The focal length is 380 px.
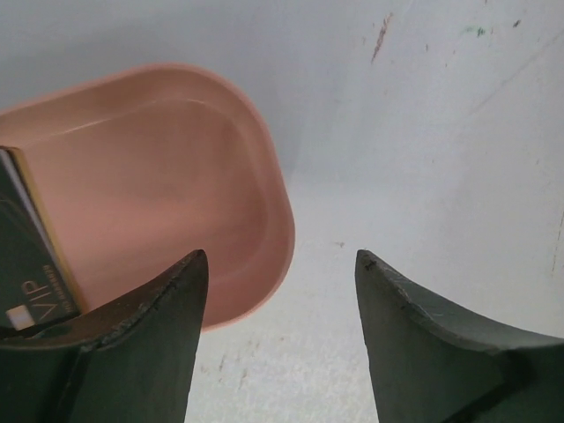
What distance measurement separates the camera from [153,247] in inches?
7.33

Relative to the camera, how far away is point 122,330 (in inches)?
2.91

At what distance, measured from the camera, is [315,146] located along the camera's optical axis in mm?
184

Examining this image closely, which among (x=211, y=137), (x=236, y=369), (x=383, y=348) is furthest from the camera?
(x=236, y=369)

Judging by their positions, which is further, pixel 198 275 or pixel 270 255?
pixel 270 255

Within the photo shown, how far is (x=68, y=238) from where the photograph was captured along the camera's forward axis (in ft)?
0.597

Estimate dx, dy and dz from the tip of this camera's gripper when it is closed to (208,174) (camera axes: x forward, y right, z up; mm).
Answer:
(33, -35, 36)

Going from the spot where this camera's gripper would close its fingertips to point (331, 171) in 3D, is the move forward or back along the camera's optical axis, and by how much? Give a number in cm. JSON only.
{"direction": "forward", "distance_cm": 3.8}

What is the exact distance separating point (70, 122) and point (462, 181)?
0.628 feet

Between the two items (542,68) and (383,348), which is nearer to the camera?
(383,348)

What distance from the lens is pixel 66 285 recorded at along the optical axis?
0.180 meters

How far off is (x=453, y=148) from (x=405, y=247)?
2.18 inches

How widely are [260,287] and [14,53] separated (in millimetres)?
152

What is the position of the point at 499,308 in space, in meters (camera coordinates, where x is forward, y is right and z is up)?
(0.208, 0.121, -0.054)

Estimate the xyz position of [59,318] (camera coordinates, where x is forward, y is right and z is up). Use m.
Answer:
(0.181, -0.107, -0.051)

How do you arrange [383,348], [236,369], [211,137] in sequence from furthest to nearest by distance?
[236,369]
[211,137]
[383,348]

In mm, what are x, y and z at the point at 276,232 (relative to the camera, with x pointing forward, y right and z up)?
(186, -3, -10)

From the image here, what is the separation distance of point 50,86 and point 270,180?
107mm

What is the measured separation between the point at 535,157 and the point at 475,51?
6.3cm

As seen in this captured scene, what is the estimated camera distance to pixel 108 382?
0.216ft

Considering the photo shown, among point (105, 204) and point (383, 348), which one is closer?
point (383, 348)

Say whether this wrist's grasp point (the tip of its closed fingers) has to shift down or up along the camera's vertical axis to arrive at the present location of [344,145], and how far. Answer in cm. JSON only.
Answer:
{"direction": "up", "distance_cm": 5.0}

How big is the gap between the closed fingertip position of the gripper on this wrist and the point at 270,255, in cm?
3.7

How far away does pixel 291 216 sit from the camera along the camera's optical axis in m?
0.183

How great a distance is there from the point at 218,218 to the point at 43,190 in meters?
0.082

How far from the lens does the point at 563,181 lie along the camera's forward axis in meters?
0.197

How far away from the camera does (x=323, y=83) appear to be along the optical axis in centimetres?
17.9
